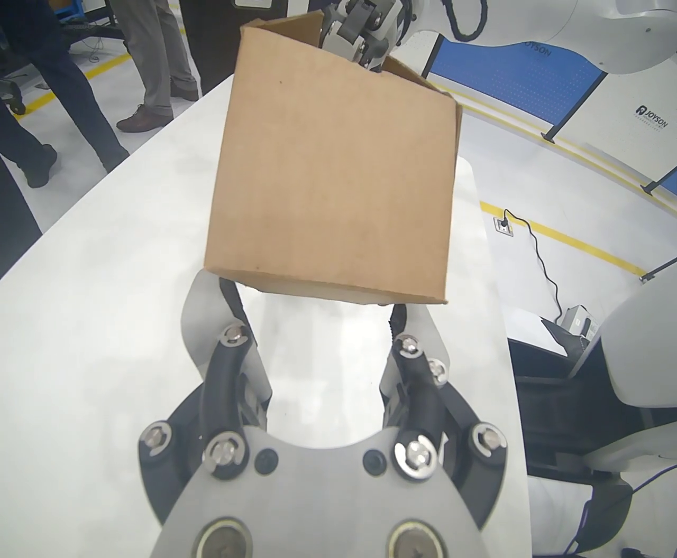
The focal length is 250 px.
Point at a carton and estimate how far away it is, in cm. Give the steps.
Location: (332, 174)
Edges: (222, 144), (455, 172)
Apparent span = sqrt((455 - 222)^2 + (172 - 144)^2) = 235 px
Real span: about 8.4 cm
Depth = focal length * real span / apparent span = 250 * 8.4 / 235 = 8.9 cm
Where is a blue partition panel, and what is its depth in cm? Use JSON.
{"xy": [503, 73], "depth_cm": 223.3}
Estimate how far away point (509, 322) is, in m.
0.689
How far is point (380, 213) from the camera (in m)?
0.087
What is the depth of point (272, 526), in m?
0.046
